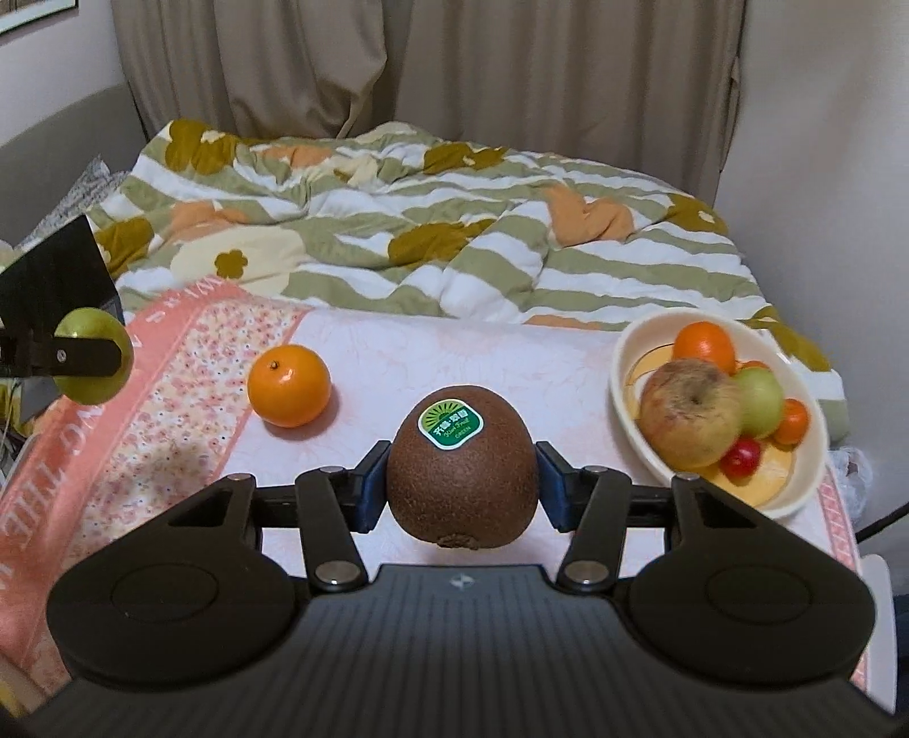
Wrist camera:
Is the brown kiwi less than 0.7 inches wide from edge to edge? Write 1 for yes and 0 for no. 0
Seen from the wrist camera, is moving the green apple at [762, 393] toward the brown kiwi a move to the right or to the left? left
Which way across the photo must the white bowl at [654, 331] be dragged so that it reaches the brown kiwi? Answer right or left. left
The brown kiwi stays put while the green apple is moved to it. Is that move closer to the camera or farther from the camera? closer
Destination is the white bowl at [654, 331]. Moving the brown kiwi there: closer to the camera or farther from the camera? farther
